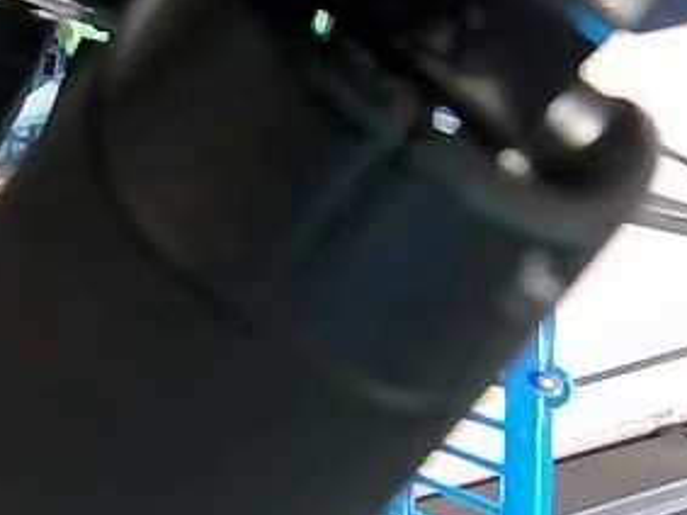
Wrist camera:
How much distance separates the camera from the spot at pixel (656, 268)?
61.0 centimetres

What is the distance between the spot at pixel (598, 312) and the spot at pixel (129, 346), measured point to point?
59.0 centimetres

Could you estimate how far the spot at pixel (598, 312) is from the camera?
60.0 centimetres

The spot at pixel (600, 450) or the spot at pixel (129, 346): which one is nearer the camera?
The spot at pixel (129, 346)

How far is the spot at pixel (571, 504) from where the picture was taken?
57.0 centimetres

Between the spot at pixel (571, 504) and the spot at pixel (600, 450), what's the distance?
7.5 centimetres

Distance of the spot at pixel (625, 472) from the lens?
60.0 centimetres

